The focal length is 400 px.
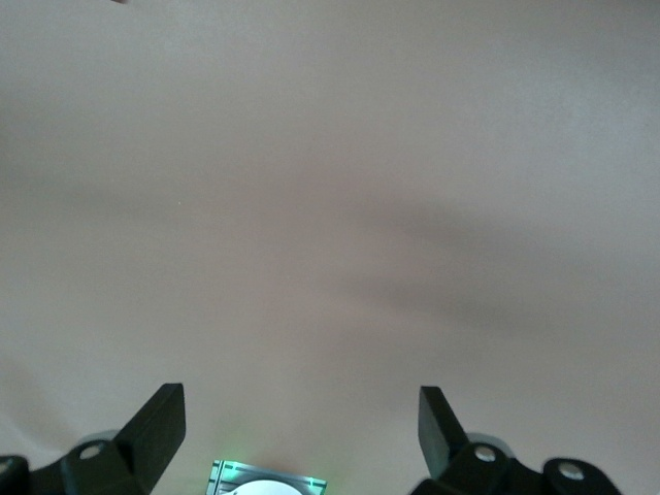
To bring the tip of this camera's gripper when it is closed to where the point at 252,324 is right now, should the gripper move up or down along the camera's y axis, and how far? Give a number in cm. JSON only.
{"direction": "down", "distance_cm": 4.7}

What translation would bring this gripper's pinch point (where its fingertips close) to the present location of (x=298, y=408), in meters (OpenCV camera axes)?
(-0.042, 0.189, 0.456)

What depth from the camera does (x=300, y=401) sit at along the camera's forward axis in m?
0.615

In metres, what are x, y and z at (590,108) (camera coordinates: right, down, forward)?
(0.305, -0.166, 0.468)

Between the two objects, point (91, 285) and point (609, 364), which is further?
point (609, 364)

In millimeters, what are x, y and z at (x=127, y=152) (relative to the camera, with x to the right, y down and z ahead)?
(-249, -118, 482)

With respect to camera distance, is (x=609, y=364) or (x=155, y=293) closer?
(x=155, y=293)

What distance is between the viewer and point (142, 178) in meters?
0.494

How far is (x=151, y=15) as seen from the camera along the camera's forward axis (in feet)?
1.416

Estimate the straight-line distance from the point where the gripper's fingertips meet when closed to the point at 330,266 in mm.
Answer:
375

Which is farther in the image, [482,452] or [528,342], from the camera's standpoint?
[528,342]

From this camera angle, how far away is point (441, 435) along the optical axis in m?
0.116

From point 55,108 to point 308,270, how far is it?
36.0cm

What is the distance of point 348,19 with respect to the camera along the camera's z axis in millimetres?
434

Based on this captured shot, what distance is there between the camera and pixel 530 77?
45.6 cm

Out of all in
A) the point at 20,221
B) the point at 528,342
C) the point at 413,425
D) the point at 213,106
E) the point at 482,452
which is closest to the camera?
the point at 482,452

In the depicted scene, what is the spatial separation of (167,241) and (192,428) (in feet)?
1.034

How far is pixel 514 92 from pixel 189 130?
38.5 cm

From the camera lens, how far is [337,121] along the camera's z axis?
0.472 m

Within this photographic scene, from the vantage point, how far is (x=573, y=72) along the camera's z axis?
0.454 metres

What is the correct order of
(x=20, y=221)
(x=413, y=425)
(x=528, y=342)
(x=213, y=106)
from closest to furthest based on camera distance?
(x=213, y=106), (x=20, y=221), (x=528, y=342), (x=413, y=425)

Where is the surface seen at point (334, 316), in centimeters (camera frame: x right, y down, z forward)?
(0.3, 9.4, 56.3)

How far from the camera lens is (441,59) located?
448mm

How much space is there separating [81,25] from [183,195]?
0.210 m

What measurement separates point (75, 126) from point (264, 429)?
1.654 feet

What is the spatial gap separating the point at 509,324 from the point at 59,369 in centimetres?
66.6

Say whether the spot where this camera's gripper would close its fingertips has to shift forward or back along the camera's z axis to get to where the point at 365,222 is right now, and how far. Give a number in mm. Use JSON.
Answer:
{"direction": "forward", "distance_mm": 351}
